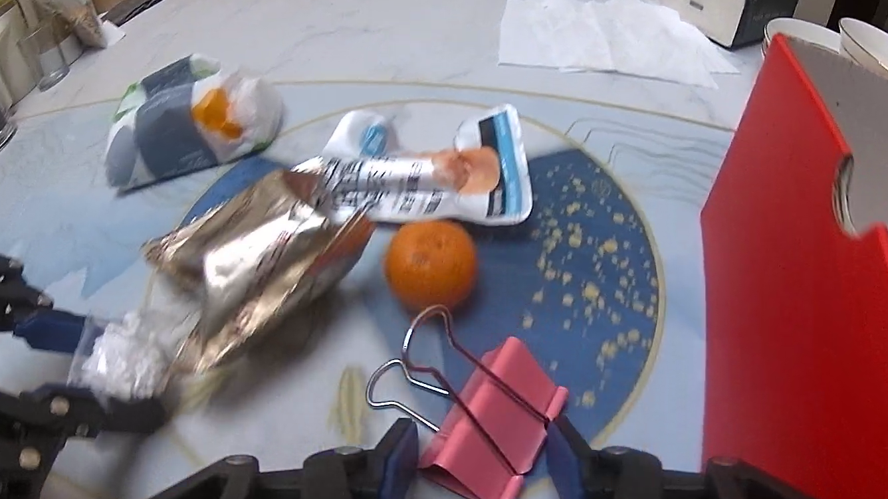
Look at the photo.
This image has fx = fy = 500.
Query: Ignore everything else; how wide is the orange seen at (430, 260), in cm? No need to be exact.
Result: 3 centimetres
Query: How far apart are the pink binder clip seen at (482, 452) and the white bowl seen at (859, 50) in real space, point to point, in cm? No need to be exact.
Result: 33 centimetres
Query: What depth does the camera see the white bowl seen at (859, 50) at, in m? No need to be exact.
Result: 0.22 metres
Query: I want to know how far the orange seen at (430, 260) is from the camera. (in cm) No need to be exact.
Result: 18 centimetres
